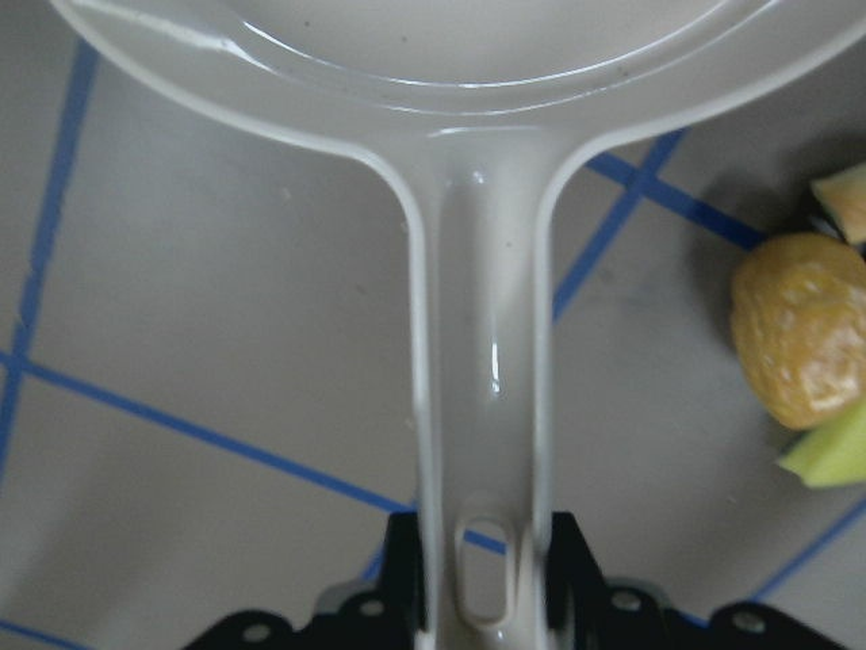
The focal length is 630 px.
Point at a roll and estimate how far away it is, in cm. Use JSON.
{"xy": [801, 325], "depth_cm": 26.3}
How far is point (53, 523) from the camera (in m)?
0.40
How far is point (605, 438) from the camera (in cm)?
35.4
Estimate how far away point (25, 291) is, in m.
0.32
